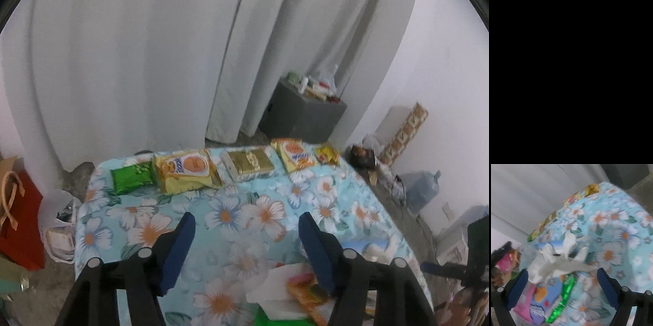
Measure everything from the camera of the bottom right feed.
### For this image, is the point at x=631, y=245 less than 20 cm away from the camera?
Yes.

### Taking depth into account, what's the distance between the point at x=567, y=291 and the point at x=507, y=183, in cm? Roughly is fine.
111 cm.

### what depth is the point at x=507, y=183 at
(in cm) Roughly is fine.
66 cm.

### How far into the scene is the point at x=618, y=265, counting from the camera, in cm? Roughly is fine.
16 cm.

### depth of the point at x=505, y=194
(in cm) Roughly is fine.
74 cm.

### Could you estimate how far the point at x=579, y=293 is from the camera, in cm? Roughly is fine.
18 cm.

